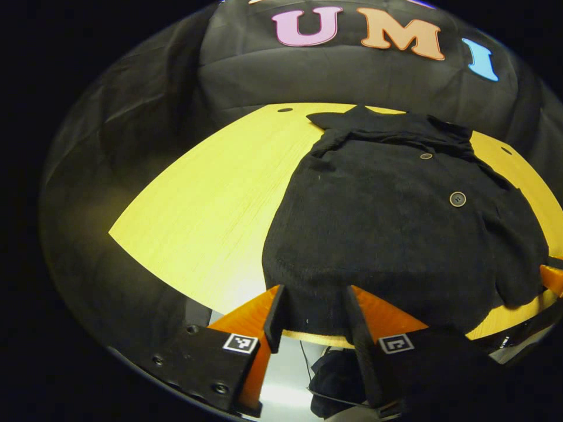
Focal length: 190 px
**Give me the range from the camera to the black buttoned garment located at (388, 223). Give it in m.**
About 0.160 metres.

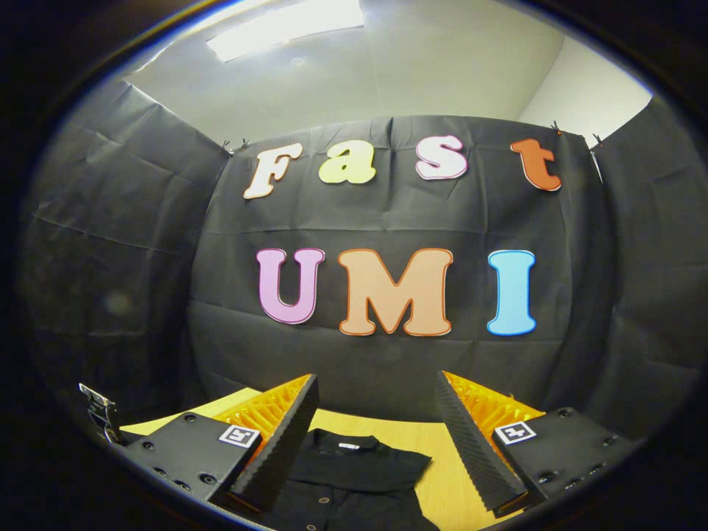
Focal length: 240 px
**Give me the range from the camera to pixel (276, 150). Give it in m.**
About 0.939 metres.

